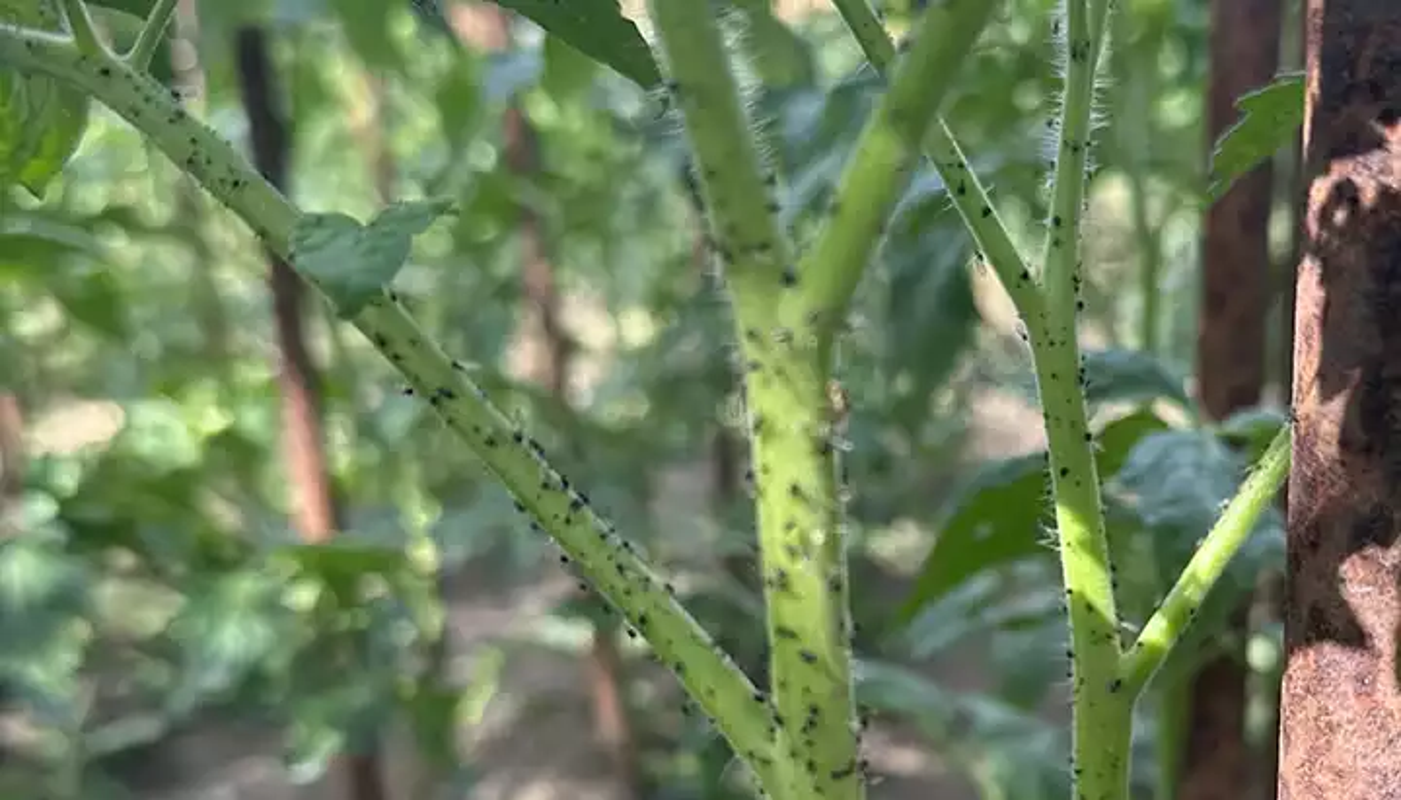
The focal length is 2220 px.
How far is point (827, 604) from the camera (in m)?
0.293
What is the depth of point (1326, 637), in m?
0.298
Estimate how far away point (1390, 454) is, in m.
0.287
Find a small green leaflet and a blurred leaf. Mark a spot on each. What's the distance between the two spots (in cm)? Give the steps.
Small green leaflet: pixel (359, 250), depth ≈ 28.9 cm
Blurred leaf: pixel (1006, 514), depth ≈ 46.3 cm
Gap in the image plane ≈ 11.7 cm
Depth gap = 46.3 - 28.9 = 17.4 cm
Distance = √(gap in the image plane² + depth gap²) = √(11.7² + 17.4²) = 21.0 cm
